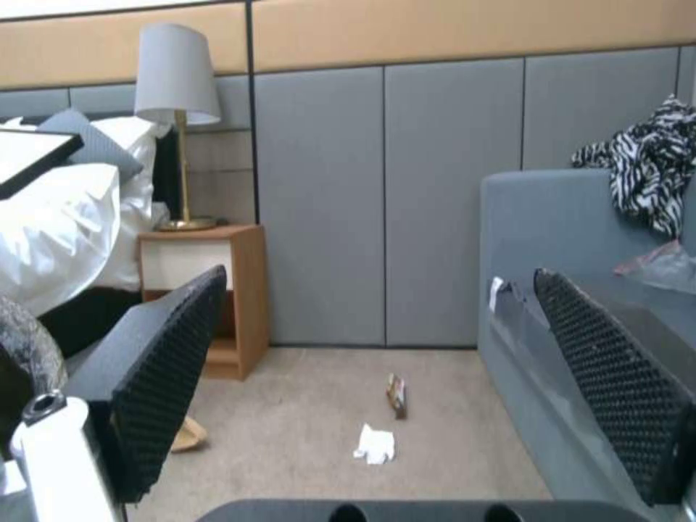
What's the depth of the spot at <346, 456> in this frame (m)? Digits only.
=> 0.89
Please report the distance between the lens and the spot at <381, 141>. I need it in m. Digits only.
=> 1.35
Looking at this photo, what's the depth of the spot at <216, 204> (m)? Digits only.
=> 1.46
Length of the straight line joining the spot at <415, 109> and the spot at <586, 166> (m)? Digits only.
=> 0.61
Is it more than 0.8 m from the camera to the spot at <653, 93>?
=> Yes.
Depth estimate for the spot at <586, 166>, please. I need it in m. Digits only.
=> 1.21
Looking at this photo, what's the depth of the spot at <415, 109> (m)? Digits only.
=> 1.32
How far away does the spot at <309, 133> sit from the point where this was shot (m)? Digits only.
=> 1.38
